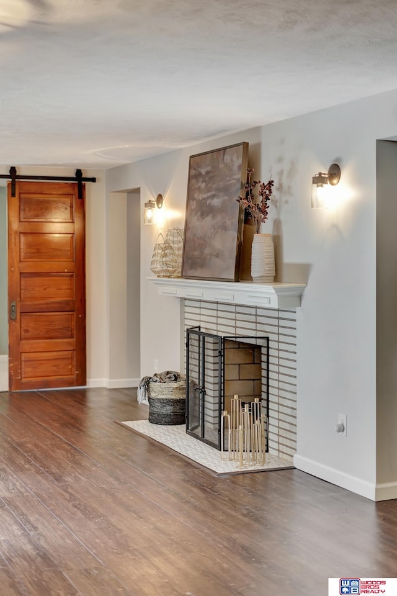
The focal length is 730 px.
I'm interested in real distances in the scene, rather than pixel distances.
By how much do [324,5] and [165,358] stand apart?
4.53 m

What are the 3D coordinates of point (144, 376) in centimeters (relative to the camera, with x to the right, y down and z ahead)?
(-52, 76, 707)

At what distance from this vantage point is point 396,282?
420 cm

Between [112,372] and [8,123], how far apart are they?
3.59 metres

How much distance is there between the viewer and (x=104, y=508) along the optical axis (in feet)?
13.1

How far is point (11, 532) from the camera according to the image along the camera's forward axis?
360 centimetres

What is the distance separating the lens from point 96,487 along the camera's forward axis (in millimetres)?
4391

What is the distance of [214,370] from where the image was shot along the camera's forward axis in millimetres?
5301

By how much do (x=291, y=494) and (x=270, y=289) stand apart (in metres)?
1.27

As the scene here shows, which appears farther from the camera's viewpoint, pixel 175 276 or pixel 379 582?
pixel 175 276

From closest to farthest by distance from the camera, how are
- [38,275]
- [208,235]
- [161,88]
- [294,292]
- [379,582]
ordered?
[379,582]
[161,88]
[294,292]
[208,235]
[38,275]

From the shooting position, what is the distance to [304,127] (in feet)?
15.5

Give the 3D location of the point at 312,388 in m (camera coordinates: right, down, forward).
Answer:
(0.74, 0.58, 4.68)

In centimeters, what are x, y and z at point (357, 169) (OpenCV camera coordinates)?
(93, -75, 427)

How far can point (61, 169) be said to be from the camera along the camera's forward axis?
25.7 ft

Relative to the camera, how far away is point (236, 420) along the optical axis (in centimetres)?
512

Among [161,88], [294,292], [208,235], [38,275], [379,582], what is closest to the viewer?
[379,582]

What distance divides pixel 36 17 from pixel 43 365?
5.51m

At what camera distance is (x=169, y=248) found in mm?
6273

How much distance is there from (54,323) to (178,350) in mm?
1937

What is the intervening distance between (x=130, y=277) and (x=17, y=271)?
1225mm

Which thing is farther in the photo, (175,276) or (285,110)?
(175,276)

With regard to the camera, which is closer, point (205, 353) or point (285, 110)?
point (285, 110)
